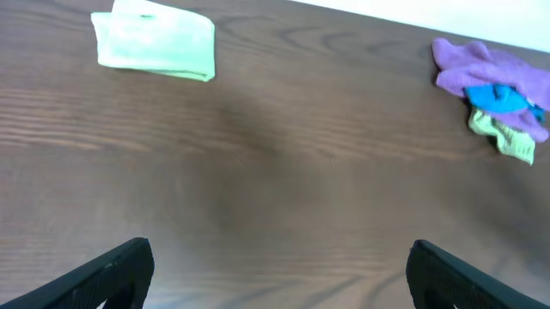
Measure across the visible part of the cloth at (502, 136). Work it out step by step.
Actual span ~ 14.2 cm
Edges: (469, 120), (533, 152)
Span in pixels = sqrt((533 - 469)**2 + (152 - 120)**2) = 72 px
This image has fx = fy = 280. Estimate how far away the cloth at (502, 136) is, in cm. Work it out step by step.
Distance = focal length * actual span / span in pixels = 280 * 14.2 / 72 = 55.2 cm
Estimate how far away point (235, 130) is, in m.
0.420
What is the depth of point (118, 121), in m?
0.374
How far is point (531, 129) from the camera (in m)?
0.563
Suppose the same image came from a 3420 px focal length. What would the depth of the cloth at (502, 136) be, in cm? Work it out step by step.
Distance = focal length * actual span / span in pixels = 3420 * 14.2 / 72 = 674.5 cm
